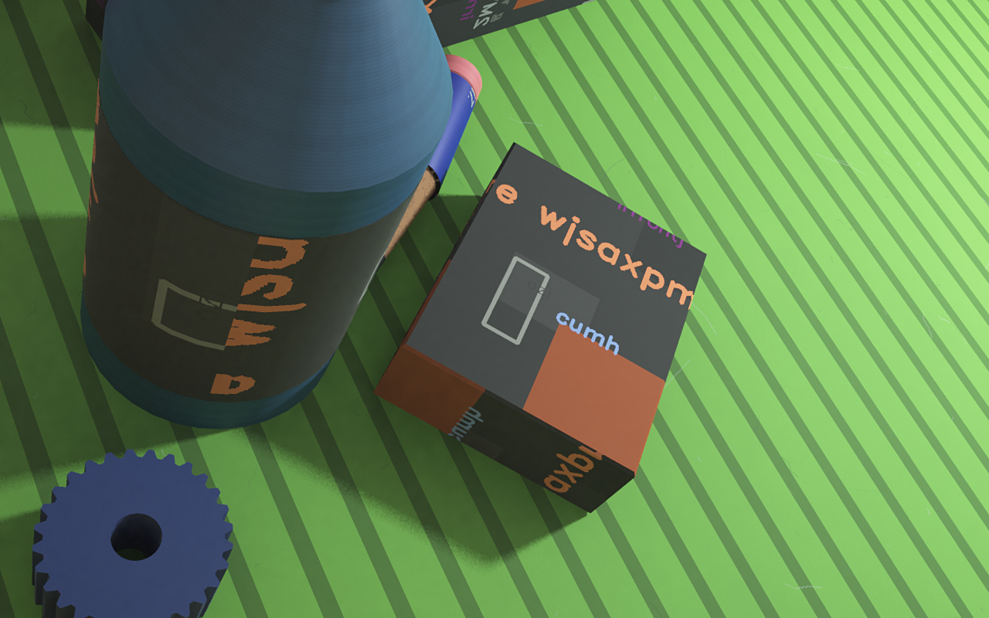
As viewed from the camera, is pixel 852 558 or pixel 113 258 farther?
pixel 852 558

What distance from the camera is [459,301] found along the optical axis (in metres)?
0.260

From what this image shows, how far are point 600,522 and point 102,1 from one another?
198 mm

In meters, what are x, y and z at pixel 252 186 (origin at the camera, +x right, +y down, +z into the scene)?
(-0.040, -0.020, 0.171)

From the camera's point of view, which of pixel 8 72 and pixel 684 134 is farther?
pixel 684 134

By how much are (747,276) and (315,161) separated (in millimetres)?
207

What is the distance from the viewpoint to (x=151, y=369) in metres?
0.227

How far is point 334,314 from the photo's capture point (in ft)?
0.723

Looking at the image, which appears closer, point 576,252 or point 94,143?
point 94,143

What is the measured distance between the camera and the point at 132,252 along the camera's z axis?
198 mm

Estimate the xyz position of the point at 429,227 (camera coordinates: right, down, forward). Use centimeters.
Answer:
(-1.9, -2.4, 30.4)

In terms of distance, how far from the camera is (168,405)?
0.238 metres

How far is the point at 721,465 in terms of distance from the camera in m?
0.298

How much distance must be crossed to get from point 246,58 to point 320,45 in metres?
0.012

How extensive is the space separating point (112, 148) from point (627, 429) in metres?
0.140

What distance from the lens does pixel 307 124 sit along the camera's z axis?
0.168 m

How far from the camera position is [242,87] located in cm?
16.4

